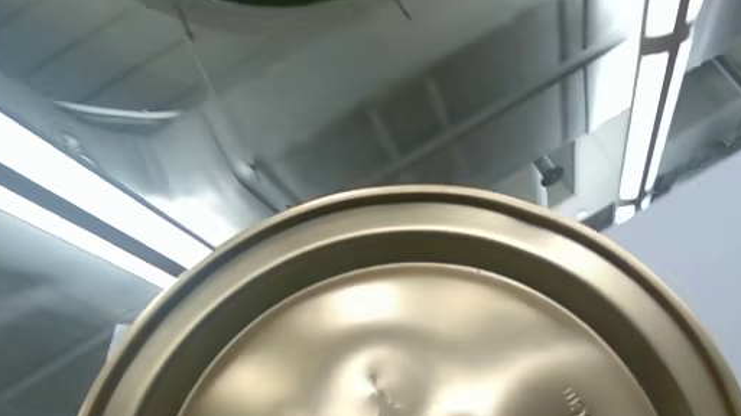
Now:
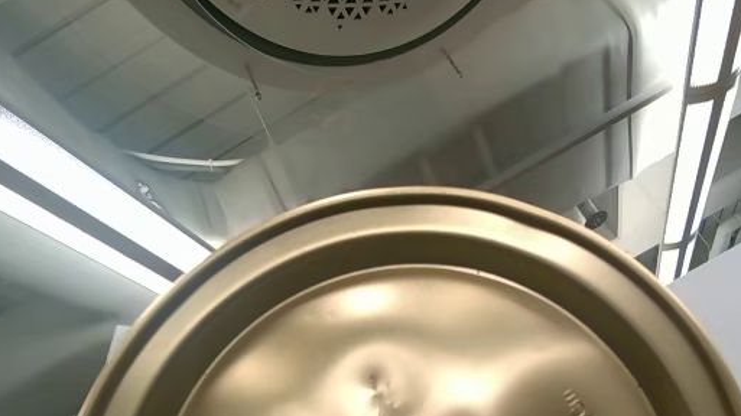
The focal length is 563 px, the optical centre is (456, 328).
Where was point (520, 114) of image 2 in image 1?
[474, 64]
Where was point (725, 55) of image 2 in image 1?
[681, 4]
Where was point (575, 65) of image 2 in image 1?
[529, 12]
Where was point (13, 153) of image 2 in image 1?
out of view
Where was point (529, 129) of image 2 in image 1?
[483, 80]
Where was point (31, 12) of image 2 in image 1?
out of view
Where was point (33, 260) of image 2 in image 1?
out of view
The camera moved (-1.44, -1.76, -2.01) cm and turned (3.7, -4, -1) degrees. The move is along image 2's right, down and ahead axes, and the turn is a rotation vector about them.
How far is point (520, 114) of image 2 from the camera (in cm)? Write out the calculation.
Match in image 1: (474, 64)
Lens distortion: small
With the camera's turn undone = (474, 64) rotated by (-3.7, 4, 1) degrees = (517, 107)
Shift in y = 107 - 114 = -7 px, too small to triangulate
Depth by eye ≈ 165.4 cm
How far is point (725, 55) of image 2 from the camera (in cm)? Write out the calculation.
Match in image 1: (681, 4)
Lens distortion: small
With the camera's turn undone = (681, 4) rotated by (-3.7, 4, 1) degrees = (725, 46)
Shift in y = 46 - 55 = -9 px, too small to triangulate
Depth by eye ≈ 105.6 cm
